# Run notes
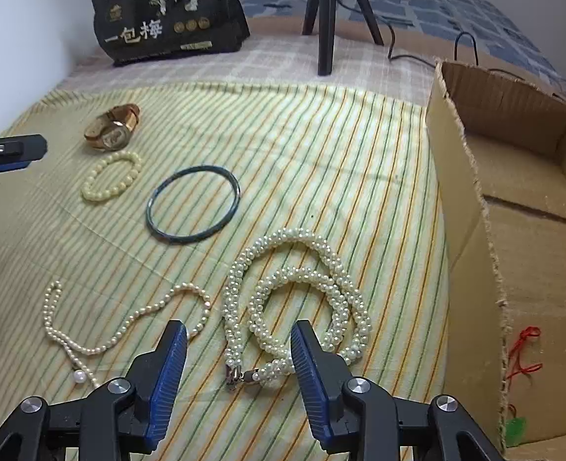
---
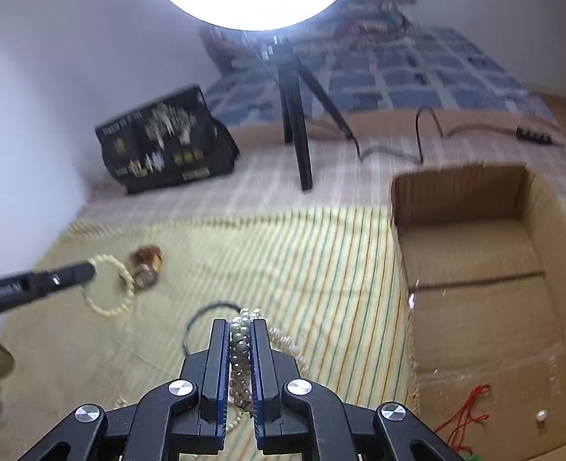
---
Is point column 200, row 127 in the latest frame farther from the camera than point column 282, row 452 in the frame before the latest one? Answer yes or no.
yes
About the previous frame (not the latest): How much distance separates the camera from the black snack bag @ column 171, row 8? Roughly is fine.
about 32 centimeters
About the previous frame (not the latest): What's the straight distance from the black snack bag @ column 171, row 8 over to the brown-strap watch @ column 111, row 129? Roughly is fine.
about 23 centimeters
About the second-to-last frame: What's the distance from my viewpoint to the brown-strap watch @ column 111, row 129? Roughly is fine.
about 25 centimeters
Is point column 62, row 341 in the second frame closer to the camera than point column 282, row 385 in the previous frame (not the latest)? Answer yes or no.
no
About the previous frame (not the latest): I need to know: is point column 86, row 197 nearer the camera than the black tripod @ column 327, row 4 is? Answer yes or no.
yes
